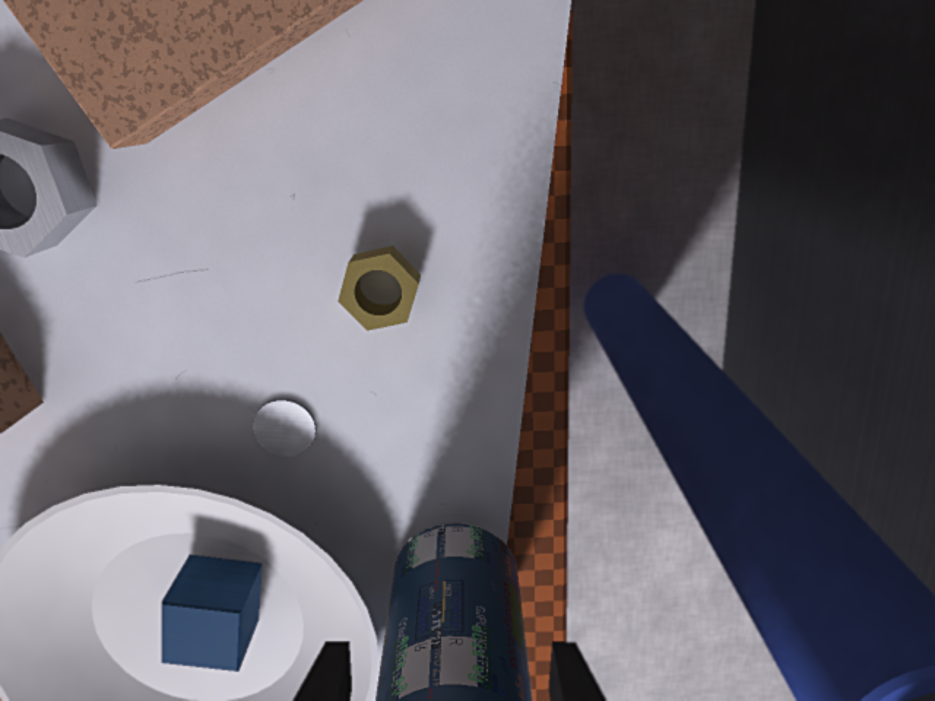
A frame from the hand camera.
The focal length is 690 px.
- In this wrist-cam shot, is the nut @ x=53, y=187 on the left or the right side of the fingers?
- Left
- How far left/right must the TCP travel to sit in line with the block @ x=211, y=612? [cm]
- Left by 9 cm
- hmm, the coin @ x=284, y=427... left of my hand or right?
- Left
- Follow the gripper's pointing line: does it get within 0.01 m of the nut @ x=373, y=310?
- No
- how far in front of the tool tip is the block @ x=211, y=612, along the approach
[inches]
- 5 in
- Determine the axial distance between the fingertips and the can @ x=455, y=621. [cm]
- 9 cm
